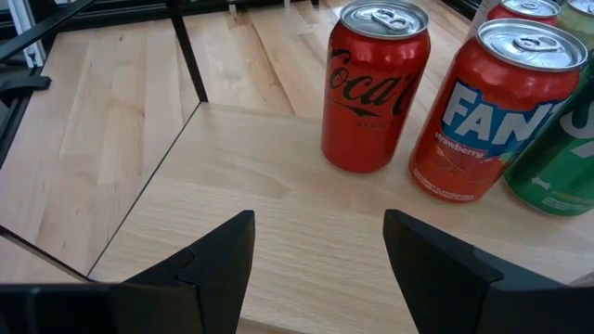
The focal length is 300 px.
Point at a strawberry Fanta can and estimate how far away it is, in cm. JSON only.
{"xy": [496, 110], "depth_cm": 16.8}
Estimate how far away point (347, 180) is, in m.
0.258
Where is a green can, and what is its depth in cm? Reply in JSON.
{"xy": [561, 159], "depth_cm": 20.0}
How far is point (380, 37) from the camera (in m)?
0.172
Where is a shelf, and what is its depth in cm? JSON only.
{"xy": [277, 223], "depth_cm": 23.2}
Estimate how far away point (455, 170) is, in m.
0.211
